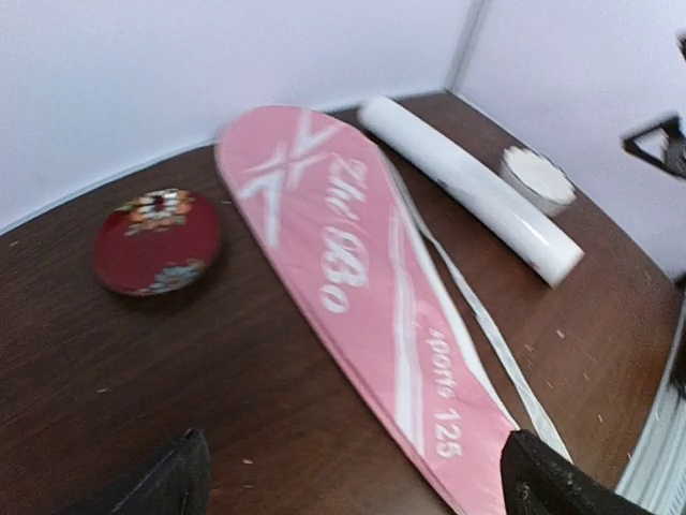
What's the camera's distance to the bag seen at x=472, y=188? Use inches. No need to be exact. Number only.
18
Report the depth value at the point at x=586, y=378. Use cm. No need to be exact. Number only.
36
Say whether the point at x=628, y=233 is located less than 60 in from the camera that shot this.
Yes.
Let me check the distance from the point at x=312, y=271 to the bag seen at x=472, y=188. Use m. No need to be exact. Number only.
0.25
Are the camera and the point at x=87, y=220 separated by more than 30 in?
No.
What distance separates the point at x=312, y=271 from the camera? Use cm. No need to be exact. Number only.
37
